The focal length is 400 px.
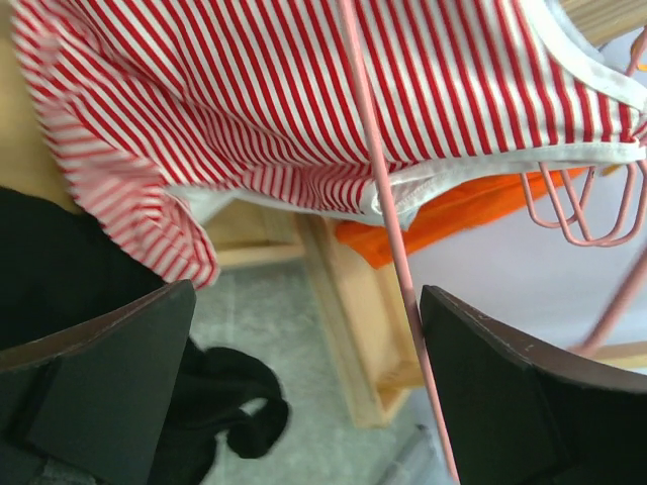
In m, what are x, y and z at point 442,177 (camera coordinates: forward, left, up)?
(0.294, -0.090, 0.050)

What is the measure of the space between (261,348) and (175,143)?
0.894 feet

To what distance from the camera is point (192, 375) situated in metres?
0.372

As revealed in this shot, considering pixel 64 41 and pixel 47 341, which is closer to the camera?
pixel 47 341

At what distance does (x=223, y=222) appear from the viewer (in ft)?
1.590

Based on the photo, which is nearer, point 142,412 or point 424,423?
point 142,412

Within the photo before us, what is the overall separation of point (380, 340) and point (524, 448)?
2.243 ft

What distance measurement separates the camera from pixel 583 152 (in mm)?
240

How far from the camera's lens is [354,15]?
24.0cm

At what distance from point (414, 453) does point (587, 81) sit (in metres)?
0.716

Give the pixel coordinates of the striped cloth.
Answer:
[303, 91]

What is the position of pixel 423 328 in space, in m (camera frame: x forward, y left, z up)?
(0.143, -0.037, -0.030)

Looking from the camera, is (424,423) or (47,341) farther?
(424,423)

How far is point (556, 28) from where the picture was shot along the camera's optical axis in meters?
0.217

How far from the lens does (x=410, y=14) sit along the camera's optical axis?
0.758 ft

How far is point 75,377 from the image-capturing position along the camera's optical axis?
7.9cm

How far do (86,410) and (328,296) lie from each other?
513 mm

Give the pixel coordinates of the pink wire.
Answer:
(395,243)

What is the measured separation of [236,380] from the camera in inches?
15.37
